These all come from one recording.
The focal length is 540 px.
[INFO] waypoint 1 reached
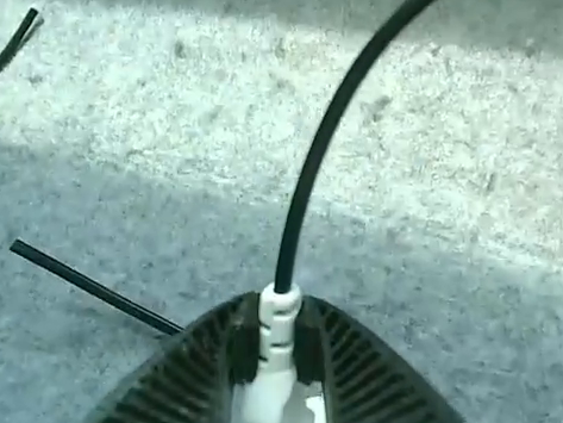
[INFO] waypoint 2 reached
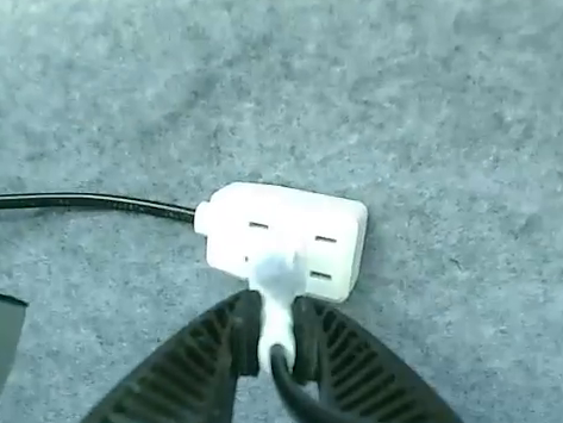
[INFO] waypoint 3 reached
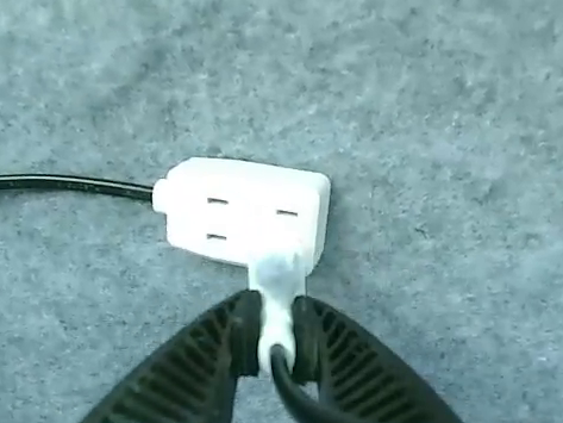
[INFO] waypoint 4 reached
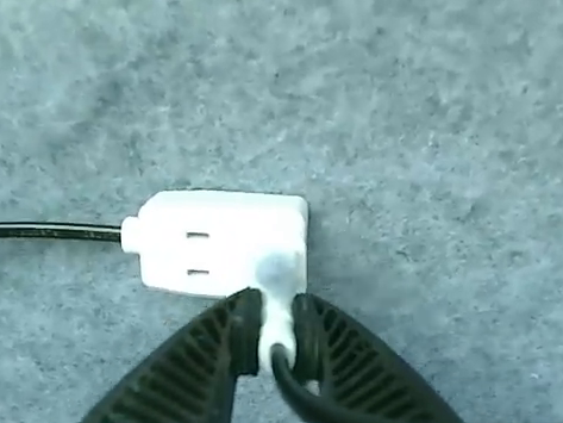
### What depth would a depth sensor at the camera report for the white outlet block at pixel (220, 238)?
15.9 cm

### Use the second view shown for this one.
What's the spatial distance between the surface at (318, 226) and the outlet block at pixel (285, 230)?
1.0 cm

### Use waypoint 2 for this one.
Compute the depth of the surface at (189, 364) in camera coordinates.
10.3 cm

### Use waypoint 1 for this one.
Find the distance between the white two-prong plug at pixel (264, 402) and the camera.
12.3 cm

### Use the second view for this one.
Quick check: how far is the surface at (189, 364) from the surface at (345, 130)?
9.7 cm

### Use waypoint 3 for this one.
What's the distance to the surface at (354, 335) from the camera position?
11.4 cm

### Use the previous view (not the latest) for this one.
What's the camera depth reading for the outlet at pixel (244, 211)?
16.4 cm

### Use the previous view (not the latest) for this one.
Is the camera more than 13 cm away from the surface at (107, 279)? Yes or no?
Yes

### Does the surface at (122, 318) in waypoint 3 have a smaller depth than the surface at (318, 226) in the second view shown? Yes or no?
No

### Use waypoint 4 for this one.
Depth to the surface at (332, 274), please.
17.6 cm

